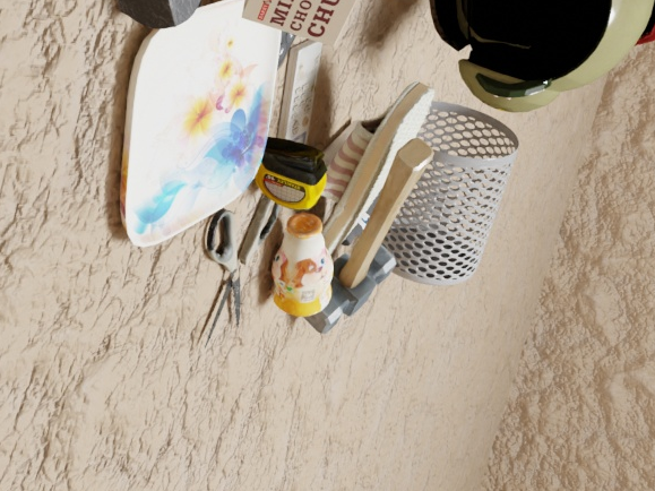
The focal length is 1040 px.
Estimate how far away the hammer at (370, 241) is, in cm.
107.2
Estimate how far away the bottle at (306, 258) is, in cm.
105.3
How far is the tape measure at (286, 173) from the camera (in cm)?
95.4
